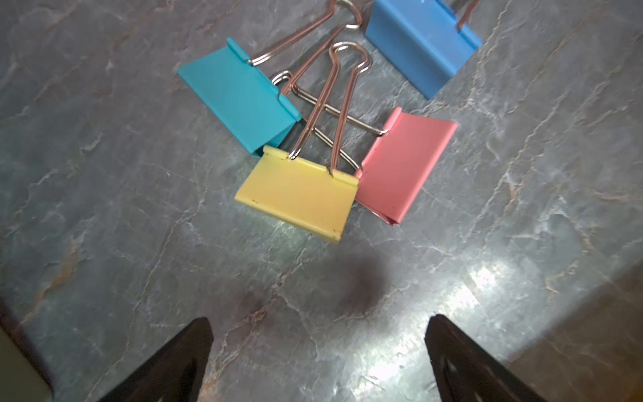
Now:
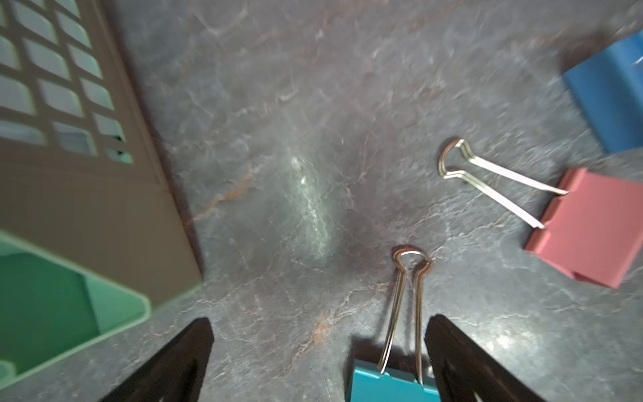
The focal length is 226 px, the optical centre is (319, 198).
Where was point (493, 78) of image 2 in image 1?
[303, 58]
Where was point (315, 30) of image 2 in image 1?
[103, 63]
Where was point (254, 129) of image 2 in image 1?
[64, 193]
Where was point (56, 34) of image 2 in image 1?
out of view
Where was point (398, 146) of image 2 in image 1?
[228, 159]
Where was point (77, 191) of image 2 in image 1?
out of view
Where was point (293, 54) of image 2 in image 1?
[86, 96]
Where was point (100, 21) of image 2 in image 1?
out of view
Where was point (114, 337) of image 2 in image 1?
out of view
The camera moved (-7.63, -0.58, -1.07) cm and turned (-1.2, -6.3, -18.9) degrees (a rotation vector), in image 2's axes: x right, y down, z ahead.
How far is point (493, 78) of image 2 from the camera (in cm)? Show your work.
In image 1: (303, 58)
Lens distortion: small, but non-square pixels can throw off triangulation
Depth ≈ 13.7 cm
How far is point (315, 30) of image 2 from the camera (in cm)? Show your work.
In image 1: (103, 63)
Lens distortion: small, but non-square pixels can throw off triangulation
Depth ≈ 14.9 cm
